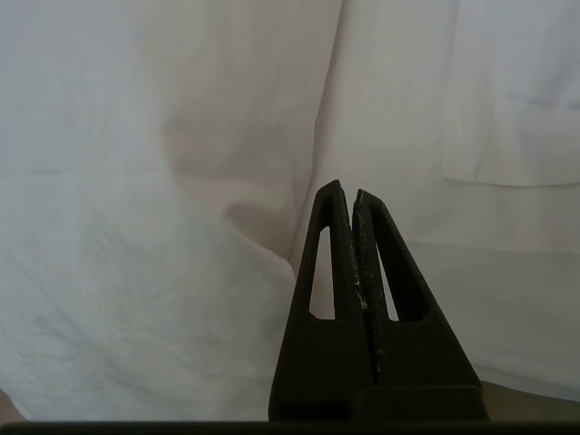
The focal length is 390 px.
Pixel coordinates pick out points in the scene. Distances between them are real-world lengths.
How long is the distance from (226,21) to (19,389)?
0.906ft

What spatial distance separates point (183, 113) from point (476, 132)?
12.9cm

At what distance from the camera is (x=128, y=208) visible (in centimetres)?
18.1

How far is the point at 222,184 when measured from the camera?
172mm

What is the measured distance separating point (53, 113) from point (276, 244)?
12.4cm

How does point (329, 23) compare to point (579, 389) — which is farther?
point (329, 23)

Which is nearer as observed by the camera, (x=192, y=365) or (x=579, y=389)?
(x=579, y=389)

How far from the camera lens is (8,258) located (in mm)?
241

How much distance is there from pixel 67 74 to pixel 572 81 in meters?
0.221

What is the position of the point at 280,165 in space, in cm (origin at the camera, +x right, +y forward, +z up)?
(-0.4, 19.2, 2.5)

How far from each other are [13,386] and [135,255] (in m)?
0.178

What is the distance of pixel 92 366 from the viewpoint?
23.7 centimetres

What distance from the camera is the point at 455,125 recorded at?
0.176 m

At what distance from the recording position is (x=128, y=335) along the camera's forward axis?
0.692 ft

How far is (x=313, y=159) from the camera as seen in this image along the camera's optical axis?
0.212m

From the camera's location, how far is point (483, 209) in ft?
0.539

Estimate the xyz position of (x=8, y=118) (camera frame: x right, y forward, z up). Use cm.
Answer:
(-14.9, 21.9, 5.3)

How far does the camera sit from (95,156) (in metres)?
0.185

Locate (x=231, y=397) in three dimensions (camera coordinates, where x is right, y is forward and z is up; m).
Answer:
(-0.029, 0.194, -0.089)

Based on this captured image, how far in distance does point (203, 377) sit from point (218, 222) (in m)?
0.085

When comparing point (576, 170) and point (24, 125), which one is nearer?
point (576, 170)
